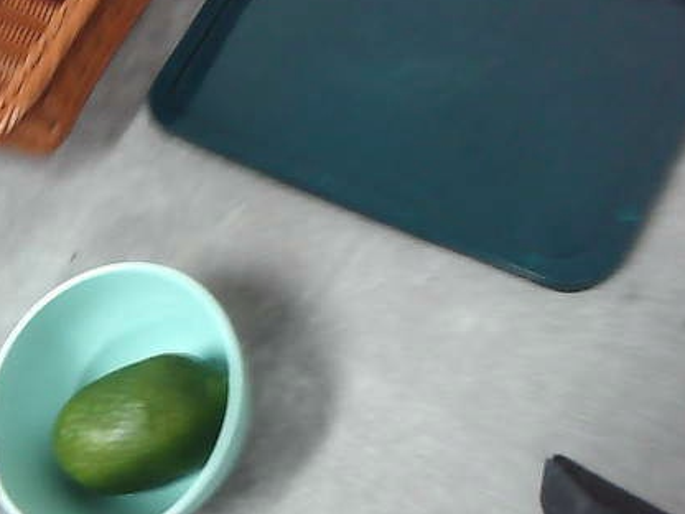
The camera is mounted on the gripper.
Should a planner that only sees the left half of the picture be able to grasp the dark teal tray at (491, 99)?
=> no
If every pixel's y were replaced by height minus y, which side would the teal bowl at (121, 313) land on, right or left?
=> left
